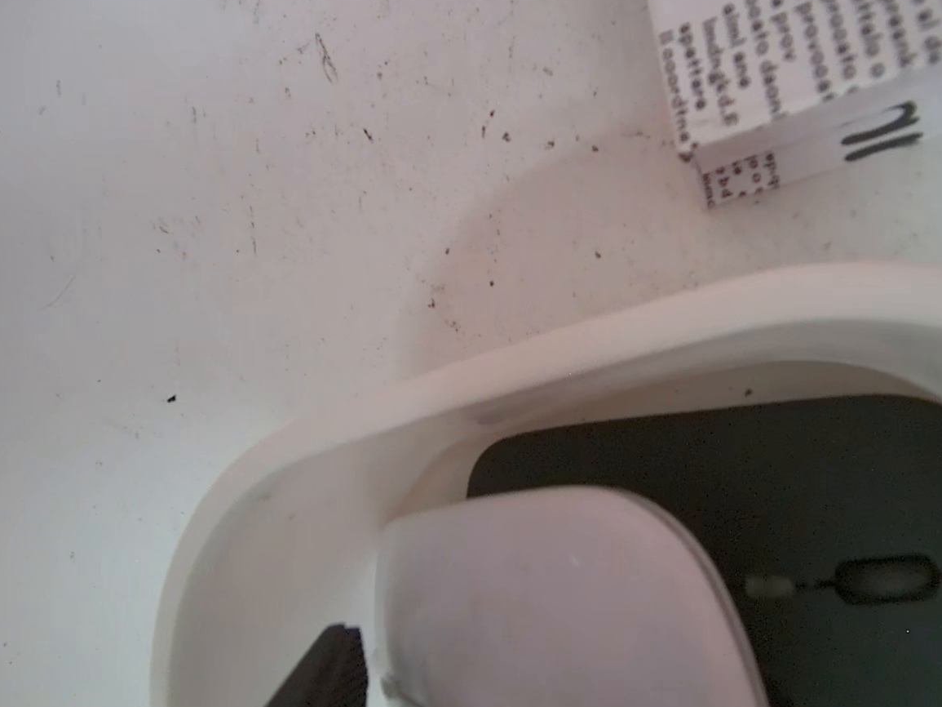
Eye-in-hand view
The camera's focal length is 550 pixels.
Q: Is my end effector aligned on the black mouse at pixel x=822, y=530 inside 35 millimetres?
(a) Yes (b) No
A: (b)
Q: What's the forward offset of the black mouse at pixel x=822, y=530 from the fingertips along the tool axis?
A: 7 millimetres
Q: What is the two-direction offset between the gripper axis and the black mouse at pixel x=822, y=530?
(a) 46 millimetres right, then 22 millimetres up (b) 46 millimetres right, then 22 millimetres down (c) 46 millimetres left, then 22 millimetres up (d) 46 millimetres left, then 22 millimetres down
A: (a)
